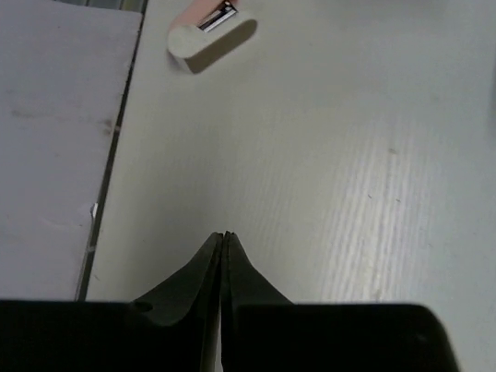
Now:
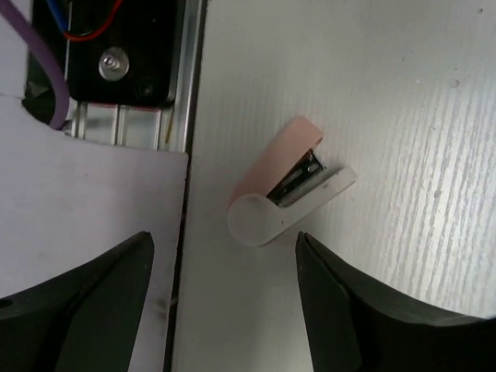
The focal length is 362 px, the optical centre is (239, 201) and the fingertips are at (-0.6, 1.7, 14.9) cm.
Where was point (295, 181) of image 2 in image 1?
[216, 17]
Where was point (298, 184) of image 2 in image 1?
[217, 18]
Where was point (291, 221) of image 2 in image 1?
[211, 40]
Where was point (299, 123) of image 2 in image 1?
out of view
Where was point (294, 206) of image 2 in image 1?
[214, 31]
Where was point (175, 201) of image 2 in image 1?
[128, 46]
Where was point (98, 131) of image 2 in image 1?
out of view
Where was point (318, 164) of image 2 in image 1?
[232, 8]
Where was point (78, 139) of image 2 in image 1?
[56, 1]
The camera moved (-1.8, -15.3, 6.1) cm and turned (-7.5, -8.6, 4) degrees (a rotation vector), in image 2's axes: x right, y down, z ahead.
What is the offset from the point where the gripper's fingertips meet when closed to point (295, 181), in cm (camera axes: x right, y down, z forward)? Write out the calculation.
In image 1: (216, 17)
Lens distortion: small
With the camera's turn undone = (216, 17) rotated by (7.5, 8.6, -4) degrees = (255, -47)
Parallax in y = -47 - 181 = -228 px
Pixels from centre = -47 - 201 = -248 px
Depth = (focal length × move down - pixels from centre × move ahead) / parallax = (362 × (-15.3) - (-248) × 6.1) / (-228) = (-5538.6 - (-1512.8)) / (-228) = -4025.8 / (-228) = 17.7 cm
Right of the camera = (x - centre x) × depth / focal length = (295 - 239) × 17.7 / 362 = 2.7 cm
Down from the camera = (y - centre y) × depth / focal length = (181 - 201) × 17.7 / 362 = -1.0 cm
From the fingertips = (right, down, depth) - fingertips = (2.7, -1.0, 17.7) - (-0.6, 1.7, 14.9) = (3.3, -2.7, 2.8) cm
Would the fingertips close on that exact spot? no
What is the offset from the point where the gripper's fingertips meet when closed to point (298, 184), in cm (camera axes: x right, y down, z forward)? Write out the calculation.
In image 1: (217, 18)
Lens distortion: small
With the camera's turn undone = (217, 18) rotated by (7.5, 8.6, -4) degrees = (256, -46)
Parallax in y = -46 - 184 = -230 px
Pixels from centre = -46 - 201 = -247 px
Depth = (focal length × move down - pixels from centre × move ahead) / parallax = (362 × (-15.3) - (-247) × 6.1) / (-230) = (-5538.6 - (-1506.7)) / (-230) = -4031.9 / (-230) = 17.5 cm
Right of the camera = (x - centre x) × depth / focal length = (298 - 239) × 17.5 / 362 = 2.9 cm
Down from the camera = (y - centre y) × depth / focal length = (184 - 201) × 17.5 / 362 = -0.8 cm
From the fingertips = (right, down, depth) - fingertips = (2.9, -0.8, 17.5) - (-0.6, 1.7, 14.9) = (3.5, -2.5, 2.6) cm
Would the fingertips close on that exact spot? no
